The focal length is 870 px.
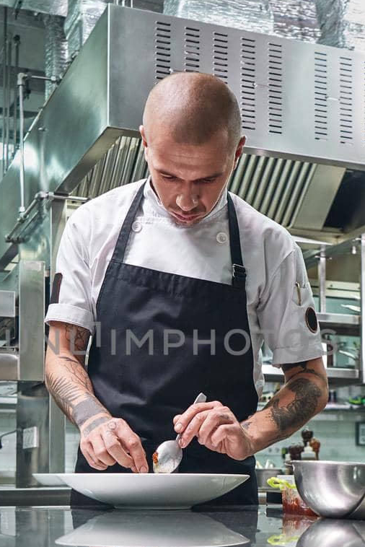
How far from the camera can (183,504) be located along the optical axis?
4.31ft

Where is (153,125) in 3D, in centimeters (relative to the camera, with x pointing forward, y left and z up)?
(185, 6, 31)

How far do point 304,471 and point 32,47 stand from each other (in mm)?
4310

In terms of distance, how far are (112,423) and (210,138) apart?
0.70 meters

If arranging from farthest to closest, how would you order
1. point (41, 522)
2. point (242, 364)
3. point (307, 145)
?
point (307, 145)
point (242, 364)
point (41, 522)

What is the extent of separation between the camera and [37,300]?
3.37 metres

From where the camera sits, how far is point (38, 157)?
3669mm

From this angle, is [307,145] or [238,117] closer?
[238,117]

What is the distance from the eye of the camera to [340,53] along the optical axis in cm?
329

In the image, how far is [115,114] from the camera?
9.16 ft

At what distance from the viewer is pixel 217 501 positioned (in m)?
1.68

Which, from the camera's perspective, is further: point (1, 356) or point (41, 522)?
point (1, 356)

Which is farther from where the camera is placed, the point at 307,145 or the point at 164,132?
the point at 307,145

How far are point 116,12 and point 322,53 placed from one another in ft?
2.73

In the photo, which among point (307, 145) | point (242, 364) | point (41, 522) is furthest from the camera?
point (307, 145)

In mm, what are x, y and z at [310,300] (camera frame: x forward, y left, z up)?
(1919, -283, -61)

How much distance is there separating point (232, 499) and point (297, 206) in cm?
231

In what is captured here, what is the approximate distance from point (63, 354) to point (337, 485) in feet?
2.57

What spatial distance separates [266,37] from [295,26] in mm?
601

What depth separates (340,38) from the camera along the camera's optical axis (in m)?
3.48

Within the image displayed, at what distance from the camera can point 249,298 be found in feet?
6.24

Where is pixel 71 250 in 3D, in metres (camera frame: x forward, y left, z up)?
(1.92, 0.25, 0.05)

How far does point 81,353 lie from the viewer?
75.2 inches
